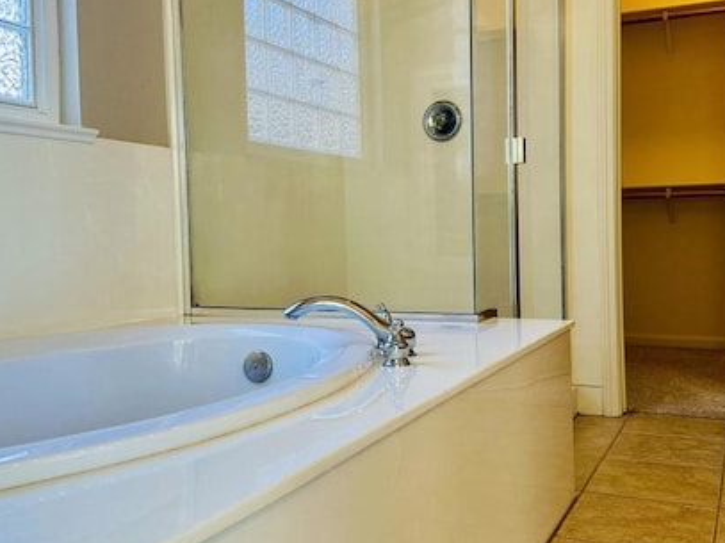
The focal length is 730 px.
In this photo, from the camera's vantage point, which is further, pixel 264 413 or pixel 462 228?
pixel 462 228

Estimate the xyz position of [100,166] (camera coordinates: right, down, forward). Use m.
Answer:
(-0.69, -0.28, 1.96)

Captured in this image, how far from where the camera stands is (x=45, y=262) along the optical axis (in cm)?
179

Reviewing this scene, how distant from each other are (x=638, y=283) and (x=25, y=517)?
13.2 ft

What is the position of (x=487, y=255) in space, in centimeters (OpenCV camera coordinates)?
(39, -5, 224)

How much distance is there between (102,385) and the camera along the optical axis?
63.5 inches

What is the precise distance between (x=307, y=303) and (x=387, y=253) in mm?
1363

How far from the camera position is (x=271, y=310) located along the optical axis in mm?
2280

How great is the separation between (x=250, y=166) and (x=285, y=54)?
44 centimetres

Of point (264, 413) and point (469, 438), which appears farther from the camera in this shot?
point (469, 438)

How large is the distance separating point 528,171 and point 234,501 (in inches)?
82.5

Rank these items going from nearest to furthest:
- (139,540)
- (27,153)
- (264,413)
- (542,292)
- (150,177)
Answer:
(139,540) → (264,413) → (27,153) → (150,177) → (542,292)

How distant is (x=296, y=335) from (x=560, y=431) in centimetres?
68

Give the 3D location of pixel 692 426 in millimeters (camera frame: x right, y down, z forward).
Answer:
(1174, 551, 2555)

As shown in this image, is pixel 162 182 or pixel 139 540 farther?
pixel 162 182

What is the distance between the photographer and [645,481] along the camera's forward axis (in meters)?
2.02

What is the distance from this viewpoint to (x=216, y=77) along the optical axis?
7.81ft

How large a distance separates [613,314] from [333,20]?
1.51m

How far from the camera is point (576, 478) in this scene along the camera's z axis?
2.08 metres

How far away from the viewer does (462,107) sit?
2514mm

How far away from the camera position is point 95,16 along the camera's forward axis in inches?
76.8

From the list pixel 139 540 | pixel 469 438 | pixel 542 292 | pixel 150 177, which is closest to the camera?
pixel 139 540

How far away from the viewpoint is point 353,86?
2713 millimetres
